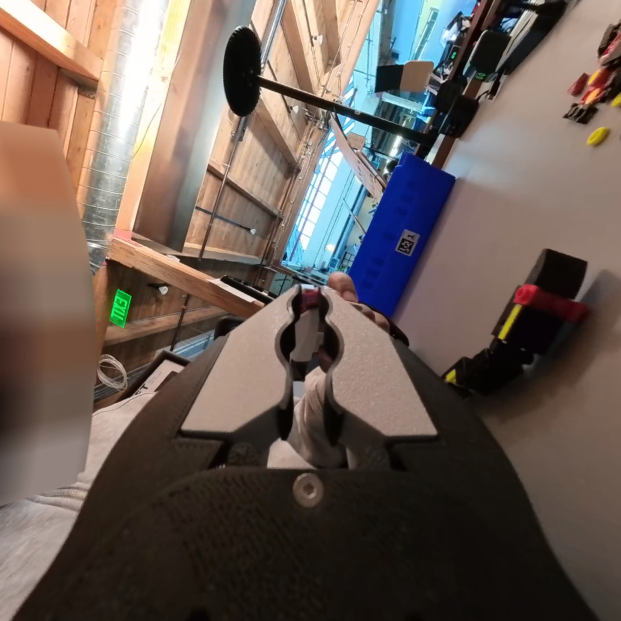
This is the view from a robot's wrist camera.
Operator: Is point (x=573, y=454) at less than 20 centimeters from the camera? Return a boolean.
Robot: True
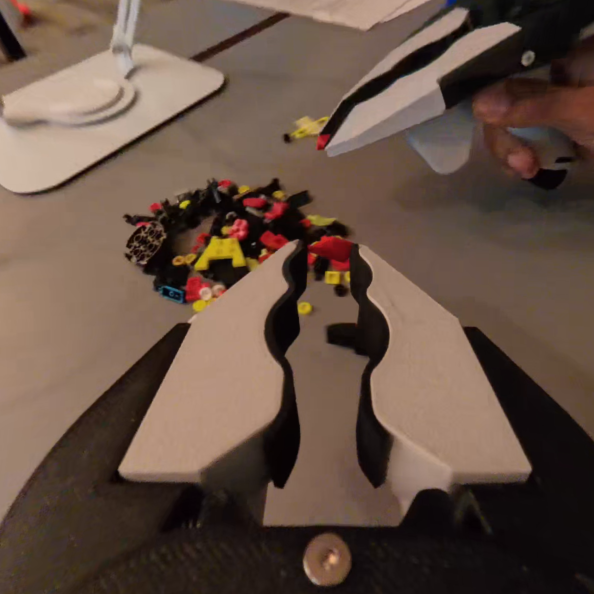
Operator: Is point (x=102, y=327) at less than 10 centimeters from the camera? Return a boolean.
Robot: False
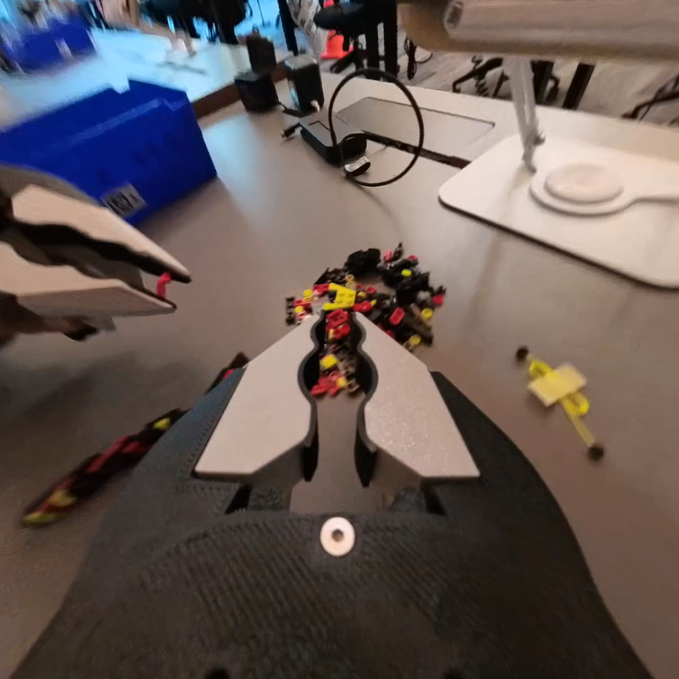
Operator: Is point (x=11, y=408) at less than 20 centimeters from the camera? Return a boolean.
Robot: False
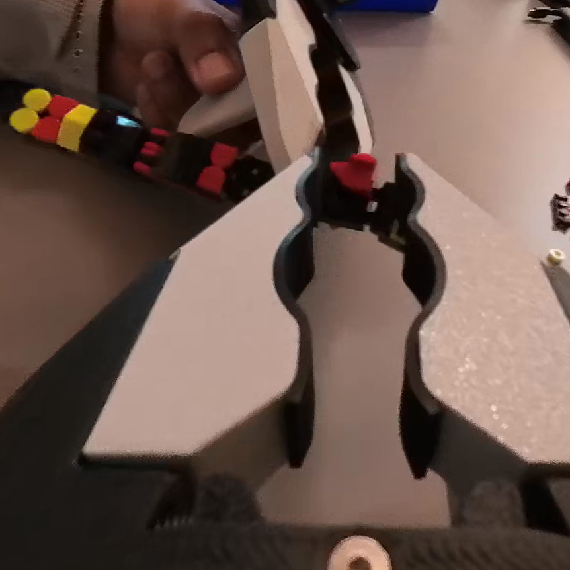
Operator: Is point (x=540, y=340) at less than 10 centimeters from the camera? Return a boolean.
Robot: True
